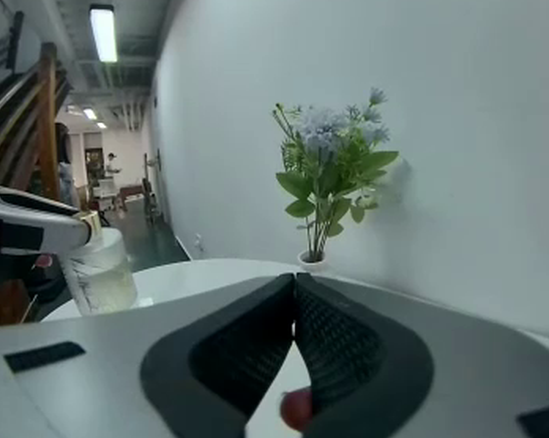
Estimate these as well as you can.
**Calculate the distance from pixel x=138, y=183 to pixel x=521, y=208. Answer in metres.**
That's roughly 4.609 m.

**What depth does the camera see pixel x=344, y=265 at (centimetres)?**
It's roughly 47.6 cm from the lens.

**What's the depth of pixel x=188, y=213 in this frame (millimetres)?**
About 1780 mm.

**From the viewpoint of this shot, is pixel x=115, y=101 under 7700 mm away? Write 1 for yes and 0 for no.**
1

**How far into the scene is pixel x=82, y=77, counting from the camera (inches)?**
Depth: 101.6 in.

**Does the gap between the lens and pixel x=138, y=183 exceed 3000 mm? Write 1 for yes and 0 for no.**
1

